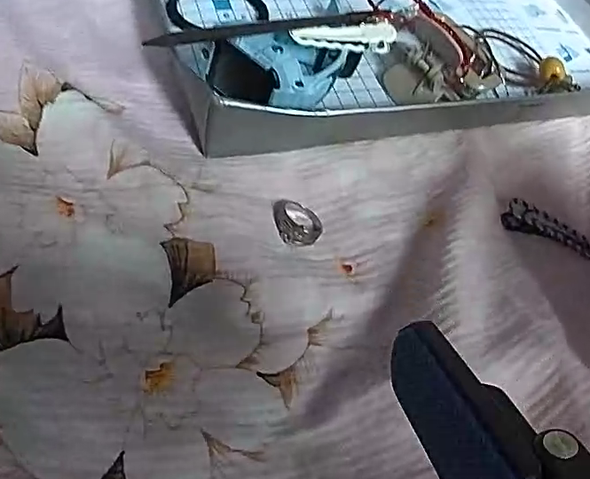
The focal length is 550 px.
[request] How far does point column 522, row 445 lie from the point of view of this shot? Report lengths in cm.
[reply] 7.7 centimetres
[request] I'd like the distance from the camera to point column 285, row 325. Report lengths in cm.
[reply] 20.4 centimetres
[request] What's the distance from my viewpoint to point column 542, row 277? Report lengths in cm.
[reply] 24.2 centimetres
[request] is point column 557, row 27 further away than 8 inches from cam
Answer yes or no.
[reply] yes
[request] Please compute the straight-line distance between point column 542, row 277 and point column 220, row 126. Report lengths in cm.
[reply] 16.6 centimetres
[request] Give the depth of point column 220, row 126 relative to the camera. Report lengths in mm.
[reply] 224 millimetres
